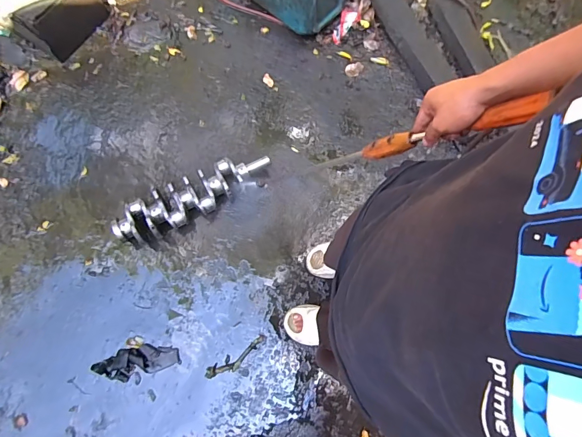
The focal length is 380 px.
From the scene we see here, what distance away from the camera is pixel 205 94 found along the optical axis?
1443mm

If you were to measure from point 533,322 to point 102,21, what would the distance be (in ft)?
5.841

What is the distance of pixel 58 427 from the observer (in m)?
1.132

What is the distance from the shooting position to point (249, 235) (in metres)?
1.321

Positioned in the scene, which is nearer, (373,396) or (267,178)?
(373,396)

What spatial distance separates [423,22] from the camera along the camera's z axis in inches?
62.30

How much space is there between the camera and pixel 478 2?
1.653 m

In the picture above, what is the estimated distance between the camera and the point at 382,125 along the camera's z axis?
4.799 ft

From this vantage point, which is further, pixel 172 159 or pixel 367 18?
pixel 367 18

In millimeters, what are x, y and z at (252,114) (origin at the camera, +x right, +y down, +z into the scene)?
(-147, -392, 1433)

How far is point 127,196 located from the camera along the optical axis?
4.393 ft

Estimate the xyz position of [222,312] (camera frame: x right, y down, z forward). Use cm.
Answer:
(-22.8, 31.1, 125.0)

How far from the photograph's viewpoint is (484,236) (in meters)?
0.228

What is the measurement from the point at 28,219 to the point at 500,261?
148.2 centimetres

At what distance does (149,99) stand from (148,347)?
0.886 meters

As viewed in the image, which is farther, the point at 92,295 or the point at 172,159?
the point at 172,159

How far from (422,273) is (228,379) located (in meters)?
1.078

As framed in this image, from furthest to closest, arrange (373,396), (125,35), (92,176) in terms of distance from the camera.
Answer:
(125,35) > (92,176) > (373,396)

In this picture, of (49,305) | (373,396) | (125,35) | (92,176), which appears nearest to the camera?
(373,396)

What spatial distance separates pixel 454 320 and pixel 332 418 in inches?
43.81

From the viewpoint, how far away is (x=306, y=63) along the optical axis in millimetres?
1510

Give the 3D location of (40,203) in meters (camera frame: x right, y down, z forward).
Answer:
(-0.865, -0.050, 1.307)

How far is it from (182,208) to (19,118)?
2.384 ft
